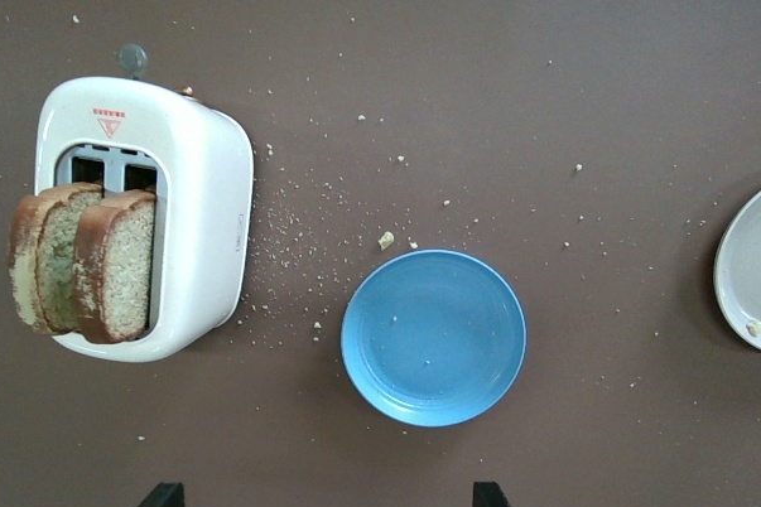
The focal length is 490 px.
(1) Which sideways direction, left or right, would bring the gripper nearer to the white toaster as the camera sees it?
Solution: left
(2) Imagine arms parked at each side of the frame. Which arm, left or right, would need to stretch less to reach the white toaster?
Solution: left
